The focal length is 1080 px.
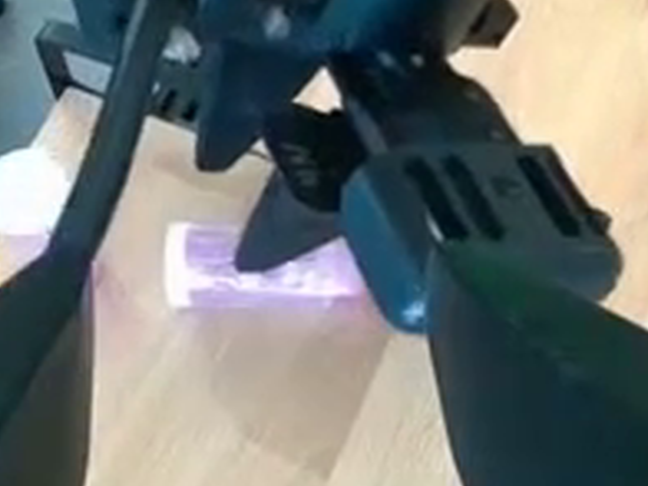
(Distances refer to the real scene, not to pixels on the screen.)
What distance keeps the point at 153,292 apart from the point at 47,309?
0.917 ft

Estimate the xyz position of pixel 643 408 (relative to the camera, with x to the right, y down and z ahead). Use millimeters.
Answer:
(21, 11, 75)

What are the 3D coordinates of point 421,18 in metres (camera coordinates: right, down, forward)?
(0.022, -0.052, 0.244)

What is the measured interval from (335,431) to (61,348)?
264 millimetres

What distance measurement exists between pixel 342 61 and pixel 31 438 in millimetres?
186

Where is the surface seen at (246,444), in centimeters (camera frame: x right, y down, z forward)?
(-2.5, 6.1, 33.8)

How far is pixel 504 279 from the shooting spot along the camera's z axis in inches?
3.91

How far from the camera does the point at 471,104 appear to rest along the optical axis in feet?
0.82

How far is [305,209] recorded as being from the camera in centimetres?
27.1

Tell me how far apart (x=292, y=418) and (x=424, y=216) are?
5.62 inches

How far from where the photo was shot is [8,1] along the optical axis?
163.4 centimetres

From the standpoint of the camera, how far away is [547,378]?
0.09 m

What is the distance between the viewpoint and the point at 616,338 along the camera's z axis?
8.6 centimetres

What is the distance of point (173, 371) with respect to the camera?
1.145 ft

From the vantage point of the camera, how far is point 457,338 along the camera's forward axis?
10.9 cm

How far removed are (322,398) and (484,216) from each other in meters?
0.14

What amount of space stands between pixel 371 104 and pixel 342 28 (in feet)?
0.06

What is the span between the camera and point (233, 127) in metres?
0.32
